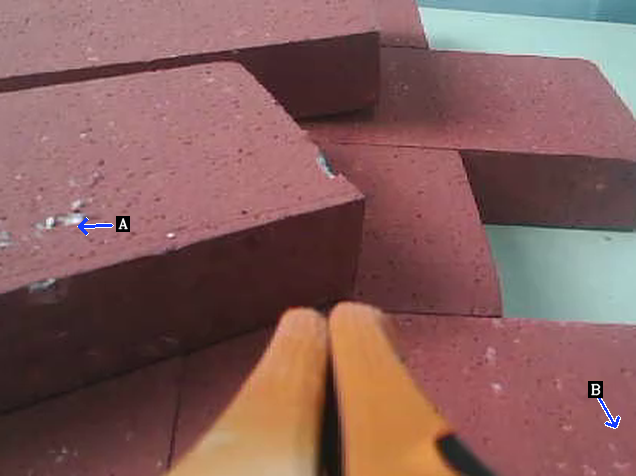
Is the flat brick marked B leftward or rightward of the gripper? Right.
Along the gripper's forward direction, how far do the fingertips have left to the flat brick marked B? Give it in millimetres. 115 millimetres.
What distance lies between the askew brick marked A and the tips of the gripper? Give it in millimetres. 153 millimetres.
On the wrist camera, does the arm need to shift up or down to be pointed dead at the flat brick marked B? Down.
